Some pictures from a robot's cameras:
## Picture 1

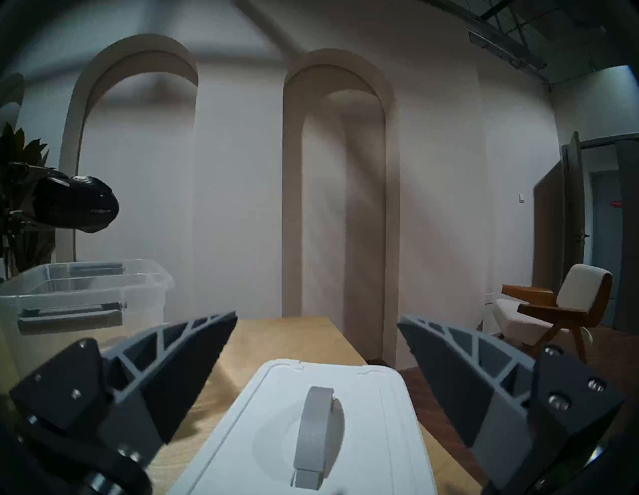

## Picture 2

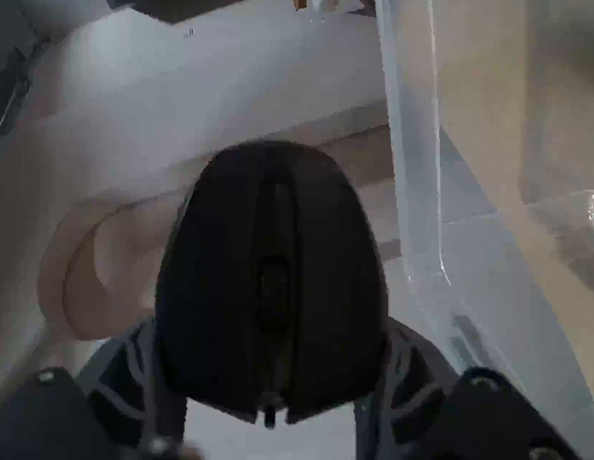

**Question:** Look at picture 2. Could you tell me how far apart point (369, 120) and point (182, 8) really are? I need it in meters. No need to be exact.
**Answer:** 2.4 m

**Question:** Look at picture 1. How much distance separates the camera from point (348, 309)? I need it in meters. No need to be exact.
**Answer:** 1.8 m

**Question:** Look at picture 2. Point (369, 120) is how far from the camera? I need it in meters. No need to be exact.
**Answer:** 1.8 m

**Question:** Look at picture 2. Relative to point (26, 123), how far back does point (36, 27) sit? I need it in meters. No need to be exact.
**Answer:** 0.6 m

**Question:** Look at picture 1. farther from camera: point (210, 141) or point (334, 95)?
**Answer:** point (334, 95)

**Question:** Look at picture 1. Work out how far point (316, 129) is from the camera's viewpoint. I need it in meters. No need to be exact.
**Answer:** 1.6 m

